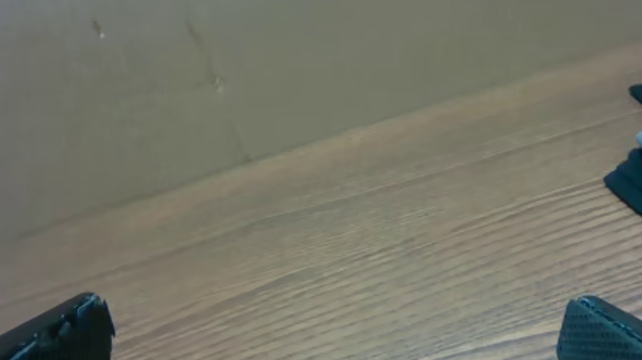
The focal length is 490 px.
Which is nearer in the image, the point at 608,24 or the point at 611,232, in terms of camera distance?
the point at 611,232

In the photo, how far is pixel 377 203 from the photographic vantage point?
1.556 feet

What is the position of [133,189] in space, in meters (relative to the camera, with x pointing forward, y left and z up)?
(0.663, 0.253, -0.012)

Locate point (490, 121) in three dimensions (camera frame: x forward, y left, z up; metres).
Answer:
(0.543, -0.194, 0.067)

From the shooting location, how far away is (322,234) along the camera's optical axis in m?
0.460

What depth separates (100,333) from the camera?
0.313ft

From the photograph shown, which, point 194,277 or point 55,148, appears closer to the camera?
point 194,277

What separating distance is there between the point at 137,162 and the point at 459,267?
0.454m

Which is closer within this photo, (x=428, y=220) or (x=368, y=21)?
(x=428, y=220)

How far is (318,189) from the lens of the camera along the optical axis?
0.536 metres

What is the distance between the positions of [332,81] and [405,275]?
12.11 inches

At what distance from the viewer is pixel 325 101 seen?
0.618 metres

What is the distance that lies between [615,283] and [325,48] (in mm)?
405

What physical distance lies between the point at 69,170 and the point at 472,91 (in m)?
0.541

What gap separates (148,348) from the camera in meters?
0.403

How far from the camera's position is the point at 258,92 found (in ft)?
1.995

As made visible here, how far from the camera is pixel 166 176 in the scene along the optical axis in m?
0.656
